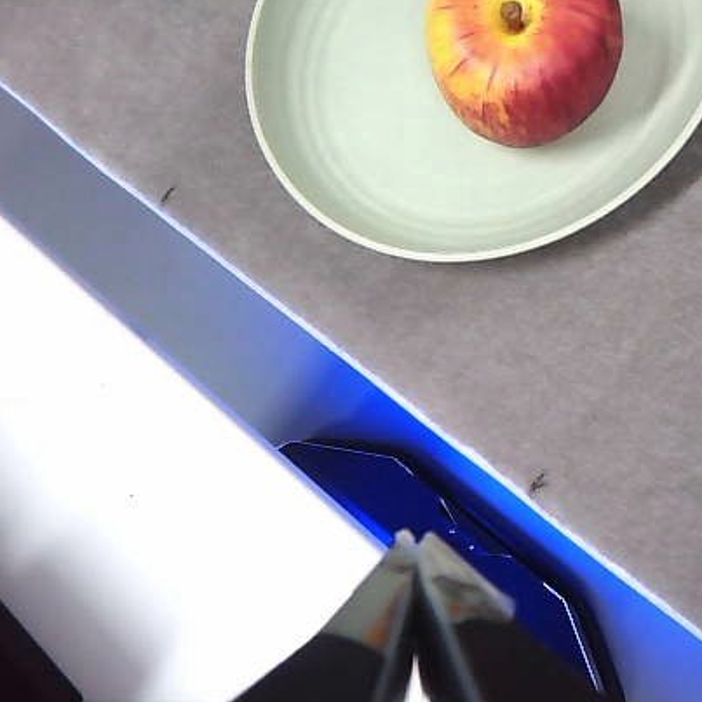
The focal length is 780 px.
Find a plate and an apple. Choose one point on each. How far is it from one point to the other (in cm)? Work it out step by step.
Plate: pixel (371, 135), depth ≈ 35.3 cm
Apple: pixel (526, 60), depth ≈ 27.0 cm
Difference in the image plane ≈ 5.8 cm
Depth difference = 35.3 − 27.0 = 8.3 cm
Straight-line distance = √(difference in the image plane² + depth difference²) = √(5.8² + 8.3²) = 10.1 cm
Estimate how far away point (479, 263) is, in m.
0.331
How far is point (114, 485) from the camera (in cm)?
35.7
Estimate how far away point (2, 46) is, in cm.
42.0
